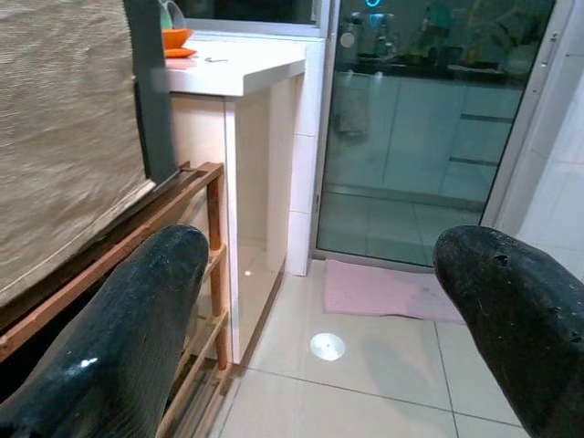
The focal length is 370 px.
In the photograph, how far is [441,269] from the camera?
0.10 metres

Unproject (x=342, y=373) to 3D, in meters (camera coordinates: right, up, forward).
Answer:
(0.139, -0.445, 1.023)

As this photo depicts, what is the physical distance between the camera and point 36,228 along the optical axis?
335 millimetres

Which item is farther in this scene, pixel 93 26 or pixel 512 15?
pixel 512 15

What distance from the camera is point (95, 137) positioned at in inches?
15.50

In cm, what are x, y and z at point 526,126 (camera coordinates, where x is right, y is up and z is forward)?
(72.9, 27.0, 114.8)

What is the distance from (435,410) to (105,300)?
1.08 meters

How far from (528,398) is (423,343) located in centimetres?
117.1

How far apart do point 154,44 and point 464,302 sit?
1.710 feet

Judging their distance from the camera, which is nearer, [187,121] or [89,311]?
[89,311]

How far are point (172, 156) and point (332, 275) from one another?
0.96 m

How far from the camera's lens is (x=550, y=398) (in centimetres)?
6.5

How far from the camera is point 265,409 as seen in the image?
3.051 ft

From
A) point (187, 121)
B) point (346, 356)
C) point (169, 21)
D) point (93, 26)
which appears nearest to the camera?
point (93, 26)

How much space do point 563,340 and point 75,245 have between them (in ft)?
1.37

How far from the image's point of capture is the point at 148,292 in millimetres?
68

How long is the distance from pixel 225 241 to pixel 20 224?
47.3 cm

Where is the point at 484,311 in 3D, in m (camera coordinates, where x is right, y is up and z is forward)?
(0.042, -0.022, 0.081)

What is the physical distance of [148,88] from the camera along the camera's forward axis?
484 mm

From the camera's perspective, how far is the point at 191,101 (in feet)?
2.19

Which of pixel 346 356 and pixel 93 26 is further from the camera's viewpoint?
pixel 346 356

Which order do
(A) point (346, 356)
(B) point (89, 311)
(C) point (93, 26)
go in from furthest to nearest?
1. (A) point (346, 356)
2. (C) point (93, 26)
3. (B) point (89, 311)

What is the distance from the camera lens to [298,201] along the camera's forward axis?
49.54 inches
